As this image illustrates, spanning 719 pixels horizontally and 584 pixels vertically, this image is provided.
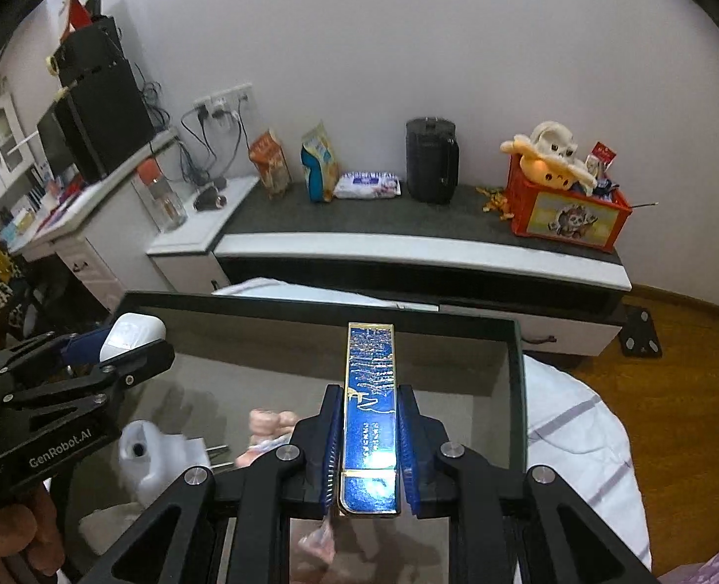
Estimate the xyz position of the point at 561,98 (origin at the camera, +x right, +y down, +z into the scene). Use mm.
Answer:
(544, -552, 574)

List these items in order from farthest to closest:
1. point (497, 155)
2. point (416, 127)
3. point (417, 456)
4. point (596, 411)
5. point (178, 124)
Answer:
point (178, 124), point (497, 155), point (416, 127), point (596, 411), point (417, 456)

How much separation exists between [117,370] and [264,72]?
931mm

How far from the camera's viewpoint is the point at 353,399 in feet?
0.331

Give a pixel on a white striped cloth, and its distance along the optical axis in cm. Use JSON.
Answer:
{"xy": [580, 440], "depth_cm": 13.4}

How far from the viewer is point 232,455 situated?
0.157 metres

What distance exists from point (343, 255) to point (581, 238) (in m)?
0.634

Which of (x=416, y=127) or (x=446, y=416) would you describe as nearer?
(x=446, y=416)

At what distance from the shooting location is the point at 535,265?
63.7 cm

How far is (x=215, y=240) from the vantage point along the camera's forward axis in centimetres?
82.2

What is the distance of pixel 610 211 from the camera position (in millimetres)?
553

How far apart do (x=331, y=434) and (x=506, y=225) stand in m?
0.797

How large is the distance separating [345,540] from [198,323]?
171 mm

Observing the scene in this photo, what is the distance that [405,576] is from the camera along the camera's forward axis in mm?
103

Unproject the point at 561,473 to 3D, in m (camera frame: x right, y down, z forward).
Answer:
(0.117, 0.102, 0.123)

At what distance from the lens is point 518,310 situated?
71.0 centimetres

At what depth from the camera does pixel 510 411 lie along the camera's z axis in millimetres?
125

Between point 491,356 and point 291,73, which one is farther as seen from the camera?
point 291,73
